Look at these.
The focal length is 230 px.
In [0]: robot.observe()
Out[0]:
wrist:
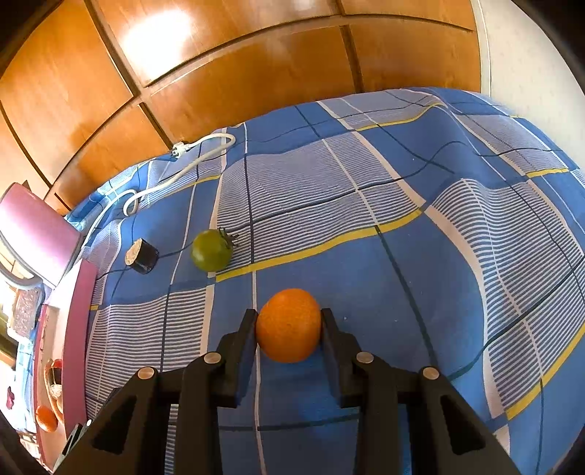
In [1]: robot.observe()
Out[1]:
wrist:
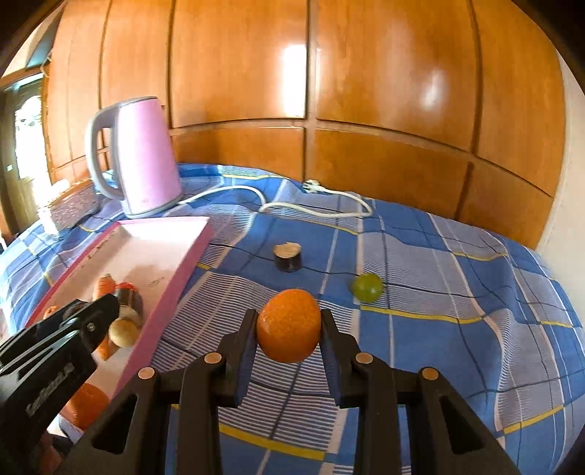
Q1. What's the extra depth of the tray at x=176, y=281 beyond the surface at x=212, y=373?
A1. The tray at x=176, y=281 sits 138 mm further back.

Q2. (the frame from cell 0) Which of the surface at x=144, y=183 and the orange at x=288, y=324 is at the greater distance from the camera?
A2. The surface at x=144, y=183 is the farther one.

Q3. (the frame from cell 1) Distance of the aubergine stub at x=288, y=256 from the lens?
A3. 262 mm from the camera.

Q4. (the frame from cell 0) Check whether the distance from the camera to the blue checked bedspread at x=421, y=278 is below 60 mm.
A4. no

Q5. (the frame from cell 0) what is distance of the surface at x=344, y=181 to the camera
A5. The depth is 190 mm.

